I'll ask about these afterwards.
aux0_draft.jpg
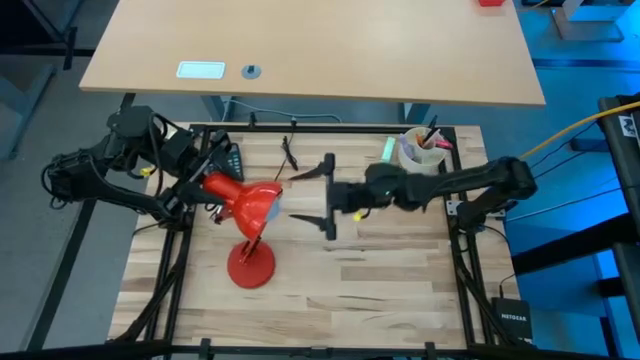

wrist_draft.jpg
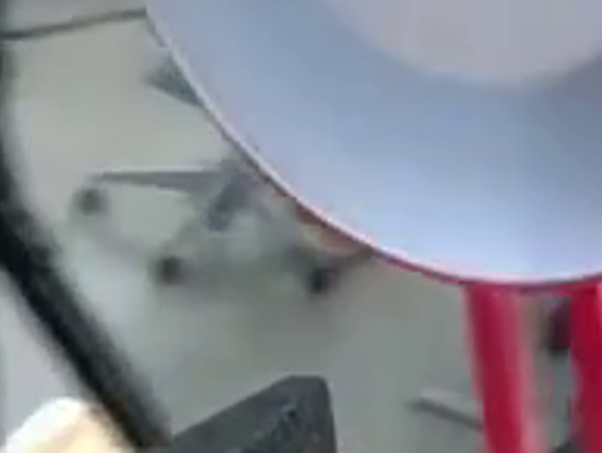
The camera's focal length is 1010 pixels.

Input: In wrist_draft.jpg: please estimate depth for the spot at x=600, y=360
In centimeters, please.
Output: 16.7
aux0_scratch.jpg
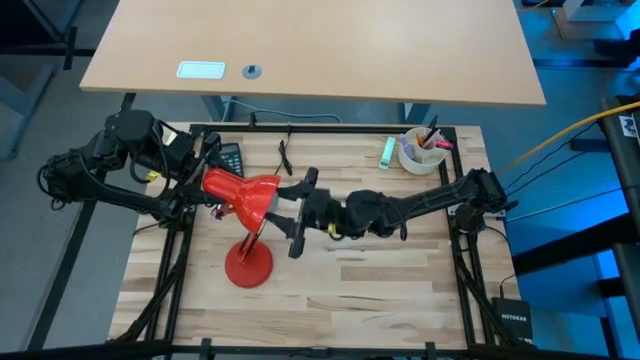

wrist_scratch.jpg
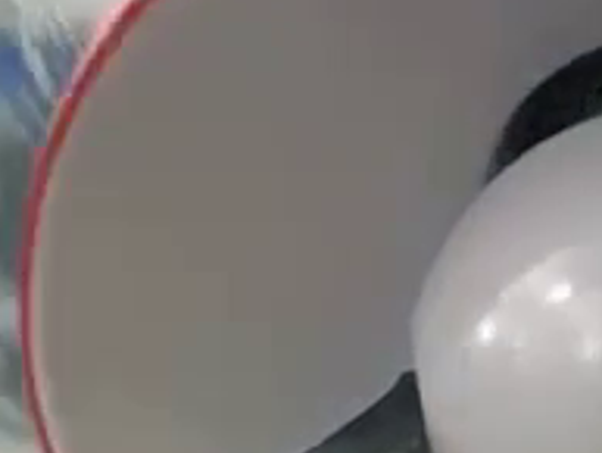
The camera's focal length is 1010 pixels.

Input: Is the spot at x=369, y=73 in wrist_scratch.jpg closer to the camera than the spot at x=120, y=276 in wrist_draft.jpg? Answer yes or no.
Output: yes
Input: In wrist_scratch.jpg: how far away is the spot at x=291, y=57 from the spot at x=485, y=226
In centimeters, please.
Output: 3.2
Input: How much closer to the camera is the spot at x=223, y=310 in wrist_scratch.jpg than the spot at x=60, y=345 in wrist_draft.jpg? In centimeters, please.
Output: 44.3
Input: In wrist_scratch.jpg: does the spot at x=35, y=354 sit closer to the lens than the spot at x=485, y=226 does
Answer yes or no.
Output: no
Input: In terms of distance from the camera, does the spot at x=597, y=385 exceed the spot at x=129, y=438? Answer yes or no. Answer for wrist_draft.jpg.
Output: no
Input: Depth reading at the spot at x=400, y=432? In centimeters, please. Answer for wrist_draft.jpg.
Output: 198.7
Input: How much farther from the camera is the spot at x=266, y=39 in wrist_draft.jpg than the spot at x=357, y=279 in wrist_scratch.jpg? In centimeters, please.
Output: 4.0
